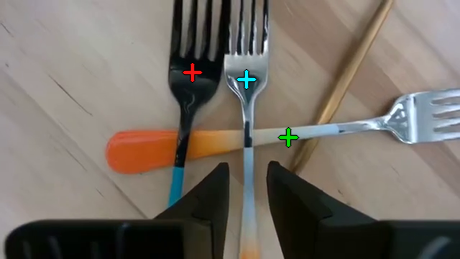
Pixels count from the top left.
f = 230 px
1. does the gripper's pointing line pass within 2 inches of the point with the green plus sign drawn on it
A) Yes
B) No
A
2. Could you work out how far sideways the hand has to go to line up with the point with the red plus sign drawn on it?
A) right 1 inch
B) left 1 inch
B
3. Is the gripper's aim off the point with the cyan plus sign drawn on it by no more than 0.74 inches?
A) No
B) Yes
A
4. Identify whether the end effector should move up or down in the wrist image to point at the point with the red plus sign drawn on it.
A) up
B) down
A
